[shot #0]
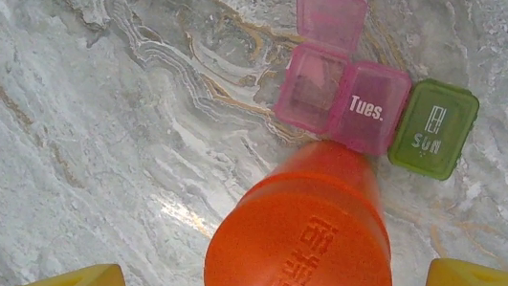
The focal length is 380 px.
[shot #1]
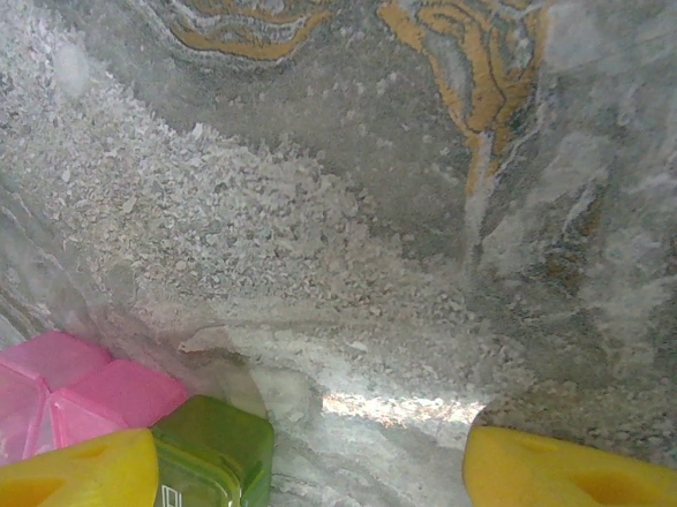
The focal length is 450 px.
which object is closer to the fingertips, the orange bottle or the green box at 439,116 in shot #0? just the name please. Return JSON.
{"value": "orange bottle"}
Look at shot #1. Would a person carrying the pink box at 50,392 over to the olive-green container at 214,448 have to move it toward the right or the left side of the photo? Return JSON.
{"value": "right"}
